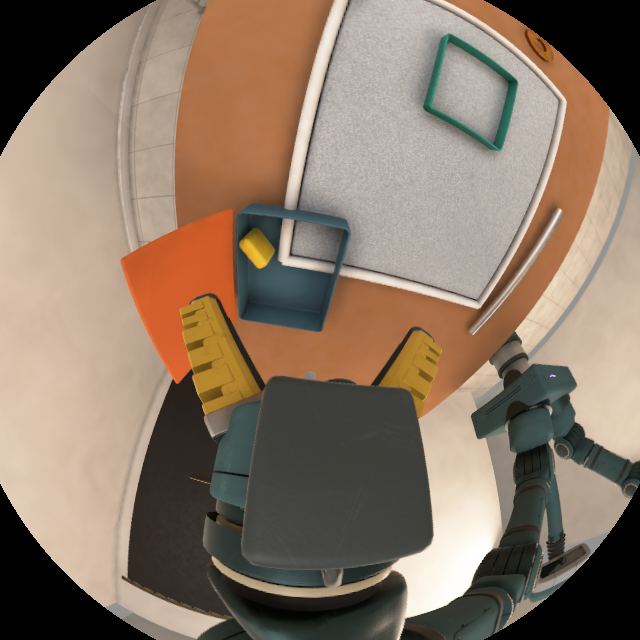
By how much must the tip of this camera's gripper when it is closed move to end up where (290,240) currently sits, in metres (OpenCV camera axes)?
(-0.038, -0.116, 0.156)

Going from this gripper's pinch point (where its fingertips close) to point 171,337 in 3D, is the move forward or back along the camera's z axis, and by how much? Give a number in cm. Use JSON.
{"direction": "forward", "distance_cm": 7.3}

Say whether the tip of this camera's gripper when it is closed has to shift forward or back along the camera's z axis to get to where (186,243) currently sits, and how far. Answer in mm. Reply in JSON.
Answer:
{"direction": "forward", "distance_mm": 46}

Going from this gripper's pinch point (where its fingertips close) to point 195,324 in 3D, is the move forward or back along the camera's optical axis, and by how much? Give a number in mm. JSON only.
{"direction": "back", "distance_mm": 36}

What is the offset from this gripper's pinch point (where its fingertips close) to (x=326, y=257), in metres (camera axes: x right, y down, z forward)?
(0.013, -0.096, 0.177)

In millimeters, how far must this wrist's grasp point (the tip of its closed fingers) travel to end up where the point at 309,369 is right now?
408

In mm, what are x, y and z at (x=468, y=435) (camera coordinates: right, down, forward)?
(1599, 1243, 1714)

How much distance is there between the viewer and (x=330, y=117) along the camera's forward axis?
173 millimetres

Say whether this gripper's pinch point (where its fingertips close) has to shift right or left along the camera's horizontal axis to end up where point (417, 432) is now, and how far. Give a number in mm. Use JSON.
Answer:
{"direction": "right", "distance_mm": 22}

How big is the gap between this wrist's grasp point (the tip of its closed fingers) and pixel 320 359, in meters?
0.371

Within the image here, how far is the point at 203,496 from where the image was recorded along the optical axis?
1004 mm

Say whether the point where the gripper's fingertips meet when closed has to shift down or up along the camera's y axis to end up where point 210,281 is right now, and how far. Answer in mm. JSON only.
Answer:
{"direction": "up", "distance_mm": 52}

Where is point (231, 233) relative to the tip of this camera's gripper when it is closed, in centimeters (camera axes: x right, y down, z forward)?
(-10.6, -11.1, 10.7)

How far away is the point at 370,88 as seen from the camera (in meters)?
0.141

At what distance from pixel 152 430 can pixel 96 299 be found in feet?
3.676

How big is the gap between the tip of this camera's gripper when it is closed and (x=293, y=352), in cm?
35.6

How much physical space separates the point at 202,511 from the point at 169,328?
1634mm

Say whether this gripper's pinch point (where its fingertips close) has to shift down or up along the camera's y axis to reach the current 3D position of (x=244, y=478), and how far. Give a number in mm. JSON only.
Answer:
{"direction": "down", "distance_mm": 36}

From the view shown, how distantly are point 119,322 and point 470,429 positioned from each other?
10.797 ft

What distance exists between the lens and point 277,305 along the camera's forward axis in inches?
14.92
